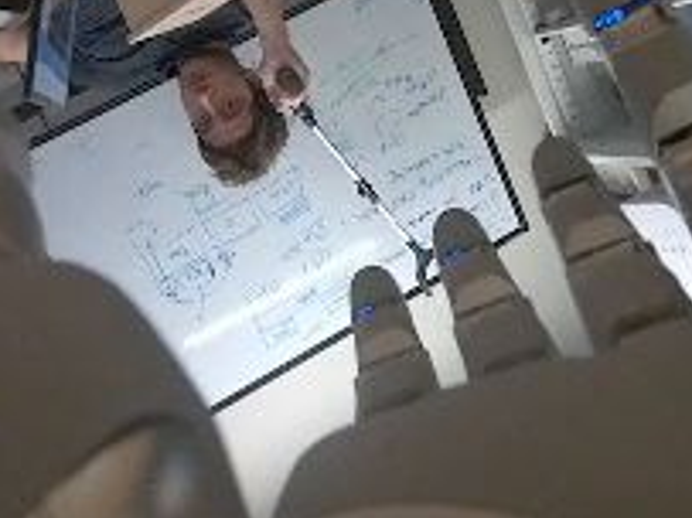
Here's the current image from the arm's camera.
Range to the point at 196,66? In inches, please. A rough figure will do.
About 60 in
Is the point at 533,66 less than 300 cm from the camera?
Yes
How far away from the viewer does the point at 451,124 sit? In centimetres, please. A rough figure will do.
About 205 cm
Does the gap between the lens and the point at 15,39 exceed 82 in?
No
